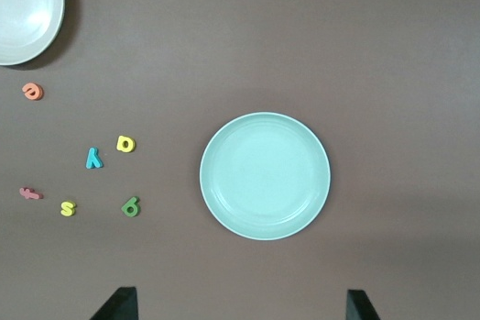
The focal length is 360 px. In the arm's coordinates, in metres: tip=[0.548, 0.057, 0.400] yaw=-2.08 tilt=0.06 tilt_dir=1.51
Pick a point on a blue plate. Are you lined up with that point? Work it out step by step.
Blue plate: pixel (265, 164)
Where the gripper would land: (272, 170)
Error right in the image ~ -0.012 m
Error up in the image ~ 0.009 m
Image right, in the arm's axes = (cos(yaw), sin(yaw)) = (cos(-2.08), sin(-2.08)) = (-0.487, -0.873)
Image up, in the arm's axes = (-sin(yaw), cos(yaw)) = (0.873, -0.487)
Move = error right * image right + error up * image up = -0.012 * (-0.487, -0.873) + 0.009 * (0.873, -0.487) = (0.014, 0.006) m
Target = tip + move = (0.548, 0.057) + (0.014, 0.006) = (0.562, 0.063) m
Length of the move = sqrt(0.014**2 + 0.006**2) = 0.015 m
Lined up (within 0.02 m)? 0.015 < 0.02, so yes
